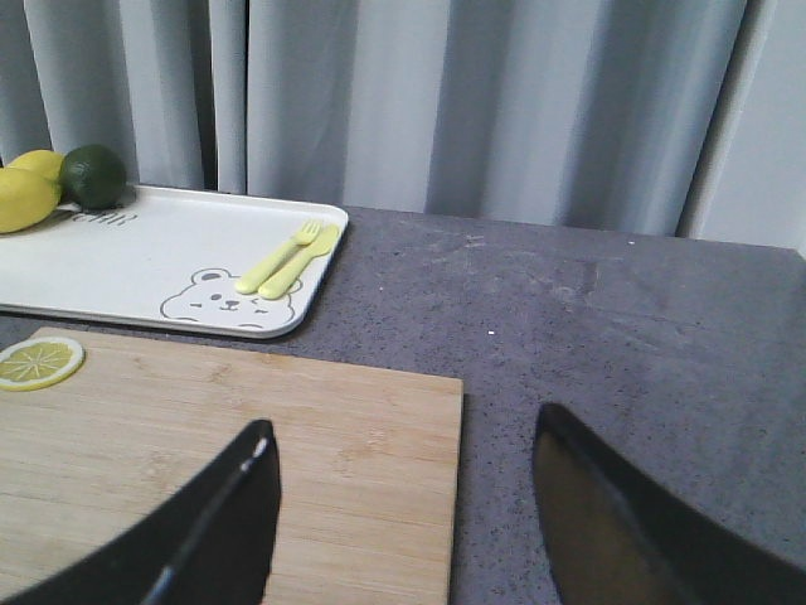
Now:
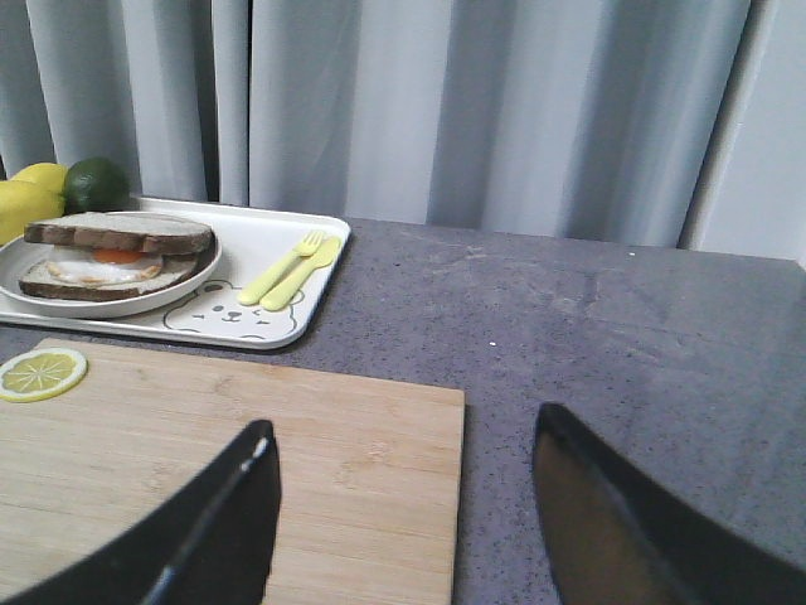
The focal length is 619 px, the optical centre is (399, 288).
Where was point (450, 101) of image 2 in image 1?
[449, 88]
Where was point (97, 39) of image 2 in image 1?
[92, 26]
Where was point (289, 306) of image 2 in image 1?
[287, 295]
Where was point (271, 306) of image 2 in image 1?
[269, 295]
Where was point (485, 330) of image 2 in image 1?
[483, 319]
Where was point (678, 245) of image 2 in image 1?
[676, 233]
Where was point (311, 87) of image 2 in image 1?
[309, 74]
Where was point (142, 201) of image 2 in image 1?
[140, 188]
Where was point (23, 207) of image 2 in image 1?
[19, 194]
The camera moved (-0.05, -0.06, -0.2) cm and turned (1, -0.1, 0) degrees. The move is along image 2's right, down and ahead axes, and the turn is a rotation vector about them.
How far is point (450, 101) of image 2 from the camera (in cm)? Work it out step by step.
Match in image 1: (449, 88)
Lens distortion: small
With the camera's turn undone = (449, 88) rotated by (-1, 0.1, 0) degrees = (450, 100)
Parallax in y = 100 - 101 = -1 px, too small to triangulate
Depth by eye ≈ 70.6 cm
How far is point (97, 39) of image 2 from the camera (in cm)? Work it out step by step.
Match in image 1: (92, 26)
Lens distortion: small
With the camera's turn undone = (92, 26) rotated by (-1, 0.1, 0) degrees = (96, 39)
Parallax in x = 96 - 97 = -1 px, too small to triangulate
Depth by eye ≈ 74.6 cm
